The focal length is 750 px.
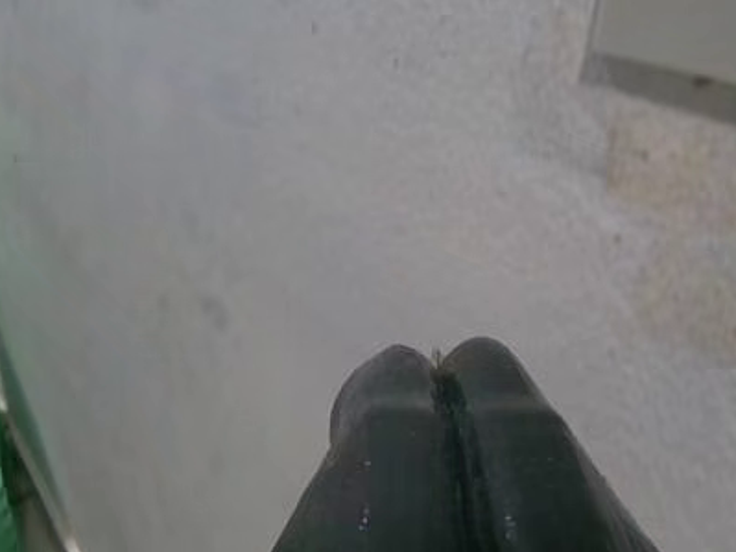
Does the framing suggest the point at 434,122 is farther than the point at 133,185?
No

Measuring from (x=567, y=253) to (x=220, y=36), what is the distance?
0.594 ft

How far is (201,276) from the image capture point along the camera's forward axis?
0.377 metres

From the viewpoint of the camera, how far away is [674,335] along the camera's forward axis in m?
0.162

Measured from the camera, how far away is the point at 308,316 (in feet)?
0.969

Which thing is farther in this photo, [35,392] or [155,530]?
[35,392]

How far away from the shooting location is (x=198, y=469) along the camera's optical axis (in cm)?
45.9

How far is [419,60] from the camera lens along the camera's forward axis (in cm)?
20.9

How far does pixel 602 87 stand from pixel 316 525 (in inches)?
5.12

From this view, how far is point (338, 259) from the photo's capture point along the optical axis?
0.267 m

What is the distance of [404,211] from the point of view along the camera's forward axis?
23.0 centimetres

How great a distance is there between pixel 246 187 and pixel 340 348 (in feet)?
0.268

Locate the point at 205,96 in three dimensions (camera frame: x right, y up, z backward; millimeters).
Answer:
(-69, 75, -322)

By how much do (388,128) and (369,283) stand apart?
0.178 ft

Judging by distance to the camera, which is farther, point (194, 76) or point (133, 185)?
point (133, 185)

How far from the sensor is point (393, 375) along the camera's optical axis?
8.4 cm

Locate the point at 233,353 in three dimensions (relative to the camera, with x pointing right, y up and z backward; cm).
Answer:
(-6.7, -3.9, -36.9)

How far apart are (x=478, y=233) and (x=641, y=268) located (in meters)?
0.051

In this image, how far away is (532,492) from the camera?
63 mm

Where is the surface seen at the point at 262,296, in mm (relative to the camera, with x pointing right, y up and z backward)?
(-46, -9, -325)

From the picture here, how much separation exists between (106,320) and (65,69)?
177 millimetres

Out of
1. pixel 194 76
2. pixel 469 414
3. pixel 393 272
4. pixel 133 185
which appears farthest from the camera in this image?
pixel 133 185

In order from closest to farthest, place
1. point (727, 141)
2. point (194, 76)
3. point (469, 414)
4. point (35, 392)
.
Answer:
1. point (469, 414)
2. point (727, 141)
3. point (194, 76)
4. point (35, 392)
